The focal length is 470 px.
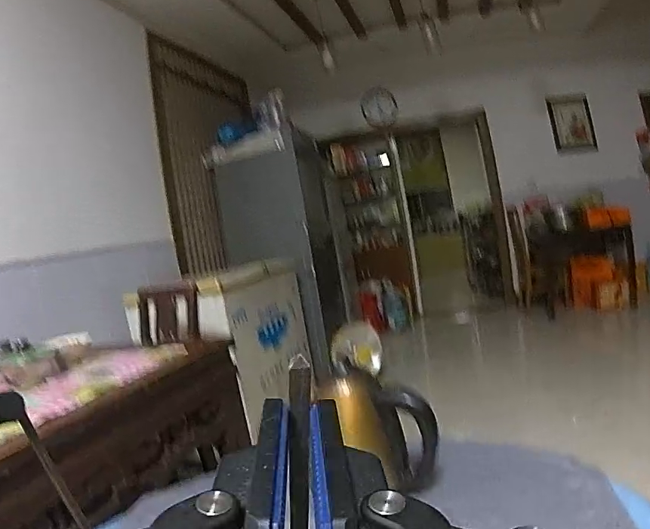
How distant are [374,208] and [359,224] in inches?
9.08

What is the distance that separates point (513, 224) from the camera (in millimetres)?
4264

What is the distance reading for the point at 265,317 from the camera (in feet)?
7.617

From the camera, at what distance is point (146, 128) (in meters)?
2.572

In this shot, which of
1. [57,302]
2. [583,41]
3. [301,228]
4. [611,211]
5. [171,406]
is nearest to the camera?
[171,406]

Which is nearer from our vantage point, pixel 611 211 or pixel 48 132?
pixel 48 132

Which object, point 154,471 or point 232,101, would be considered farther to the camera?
point 232,101

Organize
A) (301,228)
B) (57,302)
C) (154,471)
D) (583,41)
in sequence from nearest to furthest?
(154,471) < (57,302) < (301,228) < (583,41)

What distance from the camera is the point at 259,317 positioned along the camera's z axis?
225.1cm

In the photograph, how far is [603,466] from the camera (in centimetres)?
141.0

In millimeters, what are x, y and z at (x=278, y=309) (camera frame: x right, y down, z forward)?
(-252, 243, 2500)

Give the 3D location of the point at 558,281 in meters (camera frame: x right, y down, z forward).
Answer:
(2.188, 0.133, 3.969)

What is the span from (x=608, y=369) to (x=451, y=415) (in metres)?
1.030

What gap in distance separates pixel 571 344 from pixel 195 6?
11.152ft

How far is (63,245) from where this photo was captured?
6.030 feet

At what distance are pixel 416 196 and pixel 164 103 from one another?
296.3cm

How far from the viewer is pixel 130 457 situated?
29.31 inches

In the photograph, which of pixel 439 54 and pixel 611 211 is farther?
pixel 439 54

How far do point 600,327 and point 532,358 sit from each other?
0.832m

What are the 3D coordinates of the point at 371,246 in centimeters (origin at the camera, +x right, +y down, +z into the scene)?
(47.7, -18.4, 480.9)

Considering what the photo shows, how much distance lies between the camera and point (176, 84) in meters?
2.953

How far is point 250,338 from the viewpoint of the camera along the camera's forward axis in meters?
2.101

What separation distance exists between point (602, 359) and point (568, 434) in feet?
3.280
